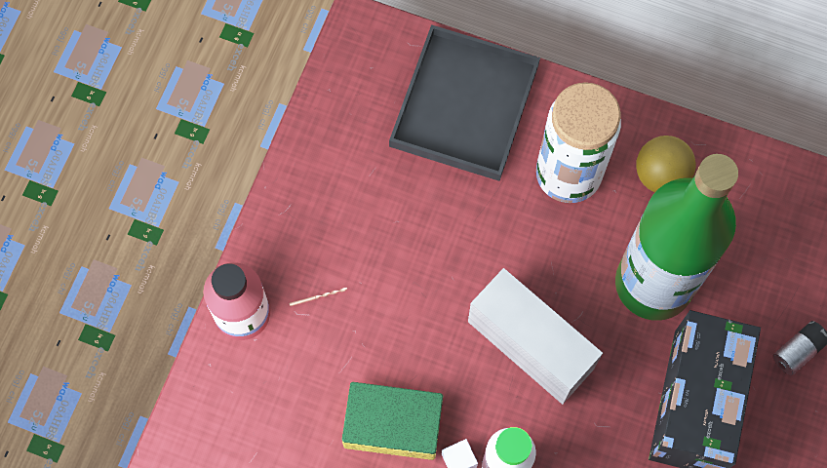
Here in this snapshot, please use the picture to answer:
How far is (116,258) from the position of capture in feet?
7.444

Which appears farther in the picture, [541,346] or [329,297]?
[329,297]

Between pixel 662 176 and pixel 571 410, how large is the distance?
0.238 metres

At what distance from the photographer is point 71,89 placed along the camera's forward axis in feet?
7.738

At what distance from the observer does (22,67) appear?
2.370 m

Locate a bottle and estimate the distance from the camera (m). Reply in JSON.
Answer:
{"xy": [237, 300], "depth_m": 1.281}

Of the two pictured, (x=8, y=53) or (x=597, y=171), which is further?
(x=8, y=53)

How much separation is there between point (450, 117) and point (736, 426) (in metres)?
0.414

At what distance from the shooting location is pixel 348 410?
1309mm

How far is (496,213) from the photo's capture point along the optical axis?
4.624ft

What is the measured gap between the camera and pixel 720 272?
1391 mm

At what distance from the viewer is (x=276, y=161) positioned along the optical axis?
1425 mm

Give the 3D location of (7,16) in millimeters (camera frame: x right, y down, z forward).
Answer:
(-674, -362, 2399)

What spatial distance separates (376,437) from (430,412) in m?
0.053

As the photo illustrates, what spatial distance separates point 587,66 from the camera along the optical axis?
166.9 centimetres

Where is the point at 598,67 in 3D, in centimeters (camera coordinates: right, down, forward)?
(21.2, -19.1, 166.1)

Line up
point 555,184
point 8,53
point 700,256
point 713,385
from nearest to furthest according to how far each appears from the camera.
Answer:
point 700,256, point 713,385, point 555,184, point 8,53

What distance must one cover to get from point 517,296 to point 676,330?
16.5cm
